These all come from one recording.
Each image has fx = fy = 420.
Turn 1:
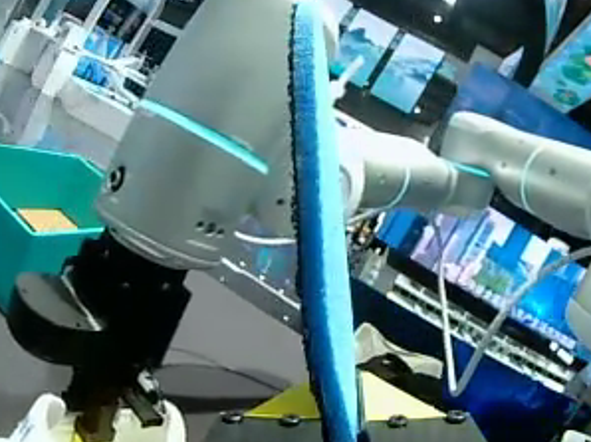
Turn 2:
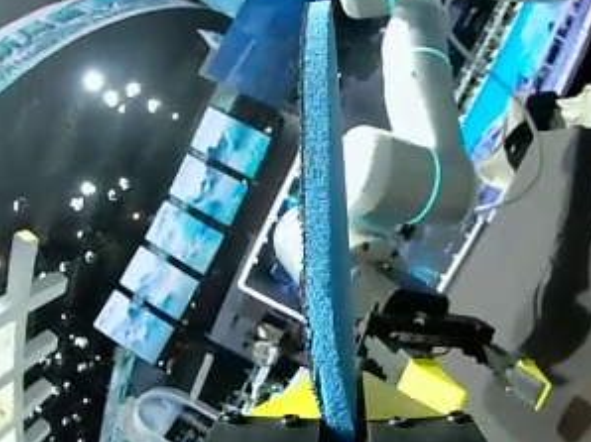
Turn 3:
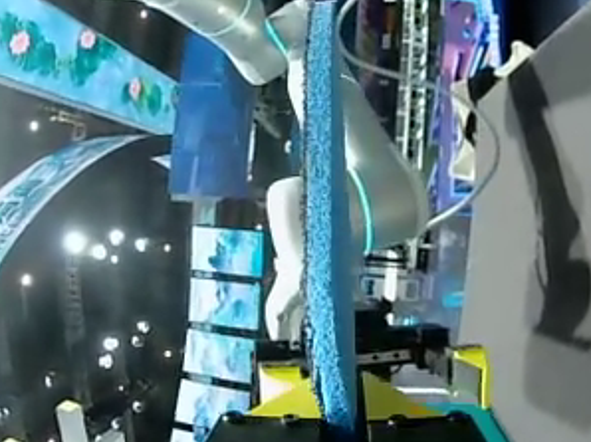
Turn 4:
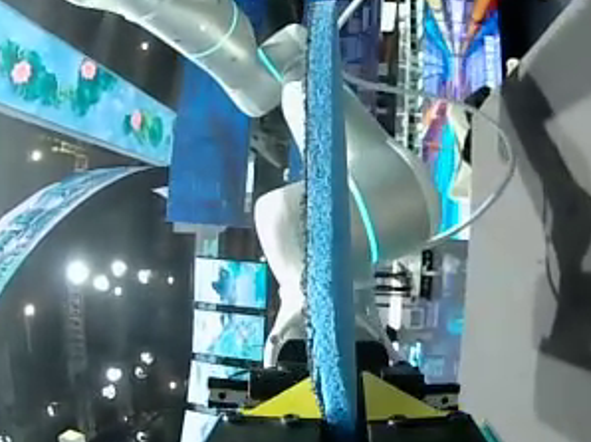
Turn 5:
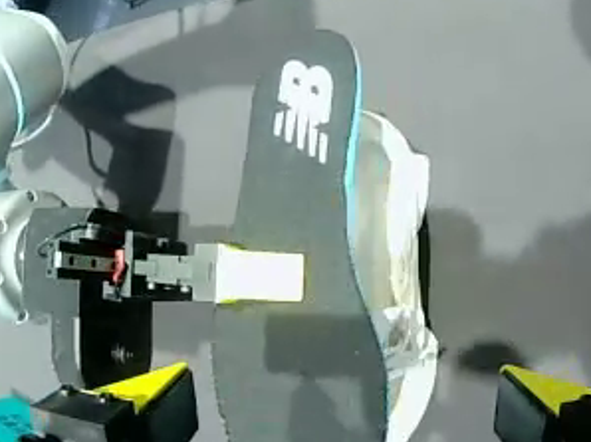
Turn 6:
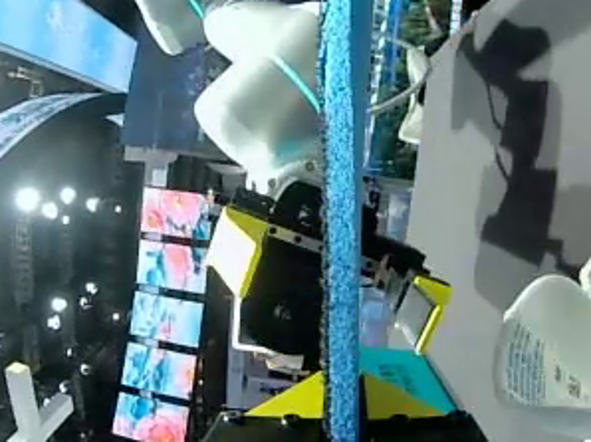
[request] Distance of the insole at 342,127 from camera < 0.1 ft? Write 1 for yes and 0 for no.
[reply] 0
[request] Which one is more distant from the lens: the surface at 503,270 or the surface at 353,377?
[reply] the surface at 503,270
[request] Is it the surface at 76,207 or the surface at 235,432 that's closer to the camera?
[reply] the surface at 235,432
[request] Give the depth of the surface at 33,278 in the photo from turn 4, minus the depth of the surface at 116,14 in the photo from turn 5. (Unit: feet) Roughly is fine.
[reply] 8 ft
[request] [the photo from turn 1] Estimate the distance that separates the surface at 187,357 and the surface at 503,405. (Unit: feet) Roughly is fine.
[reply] 7 ft
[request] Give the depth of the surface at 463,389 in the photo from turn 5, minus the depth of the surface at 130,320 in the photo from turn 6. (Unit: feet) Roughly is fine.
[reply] -20 ft
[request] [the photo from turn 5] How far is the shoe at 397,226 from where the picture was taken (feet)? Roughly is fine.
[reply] 1 ft
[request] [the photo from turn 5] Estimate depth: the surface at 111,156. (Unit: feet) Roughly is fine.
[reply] 2 ft
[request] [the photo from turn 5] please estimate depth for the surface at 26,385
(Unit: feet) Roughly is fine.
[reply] 2 ft
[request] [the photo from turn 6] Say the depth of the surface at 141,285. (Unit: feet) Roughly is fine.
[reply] 21 ft
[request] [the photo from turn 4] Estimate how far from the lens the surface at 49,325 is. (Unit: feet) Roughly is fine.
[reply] 14 ft
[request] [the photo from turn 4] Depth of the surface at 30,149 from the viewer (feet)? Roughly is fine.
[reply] 14 ft
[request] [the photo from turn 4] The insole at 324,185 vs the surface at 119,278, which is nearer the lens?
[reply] the insole at 324,185
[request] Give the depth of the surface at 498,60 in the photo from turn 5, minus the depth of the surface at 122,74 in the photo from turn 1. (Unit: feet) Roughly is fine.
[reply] -15 ft
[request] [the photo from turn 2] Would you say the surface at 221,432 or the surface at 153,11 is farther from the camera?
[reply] the surface at 153,11
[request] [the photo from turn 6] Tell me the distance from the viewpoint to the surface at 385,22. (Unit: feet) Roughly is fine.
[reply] 7 ft
